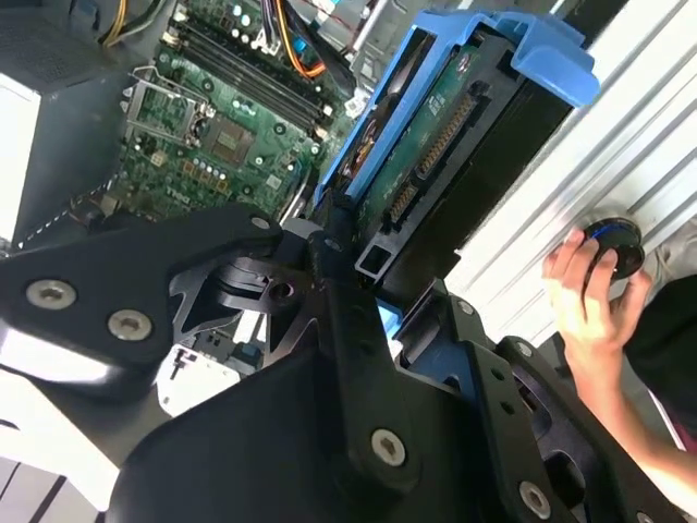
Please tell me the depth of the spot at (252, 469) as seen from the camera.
From where the picture was taken, the spot at (252, 469) is about 5.9 cm away.

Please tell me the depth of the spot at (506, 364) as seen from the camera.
From where the picture was taken, the spot at (506, 364) is about 10.0 cm away.

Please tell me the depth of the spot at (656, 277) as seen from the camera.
From where the picture was taken, the spot at (656, 277) is about 71.8 cm away.

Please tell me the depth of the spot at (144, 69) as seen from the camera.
From where the picture was taken, the spot at (144, 69) is about 38.3 cm away.

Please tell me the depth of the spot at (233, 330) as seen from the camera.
From where the picture was taken, the spot at (233, 330) is about 41.4 cm away.

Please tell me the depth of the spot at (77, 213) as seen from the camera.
From where the picture was taken, the spot at (77, 213) is about 39.5 cm away.

